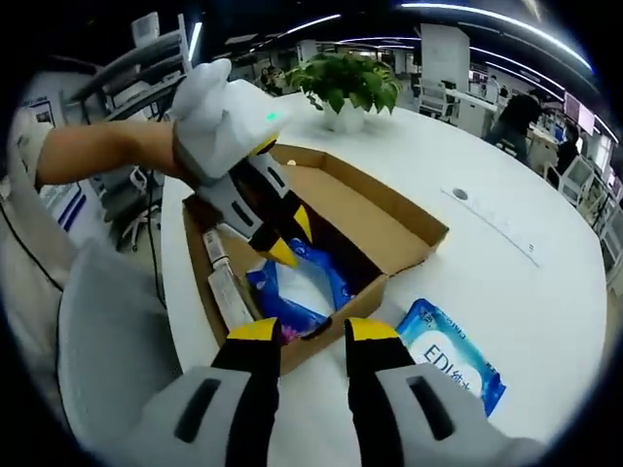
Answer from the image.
the point at x=337, y=98 depth value: 19.0 in.
estimated 3D distance, the point at x=468, y=135 to the point at x=380, y=132: 18.2 in.
farther from camera (the point at x=238, y=113 vs the point at x=169, y=274): The point at x=169, y=274.
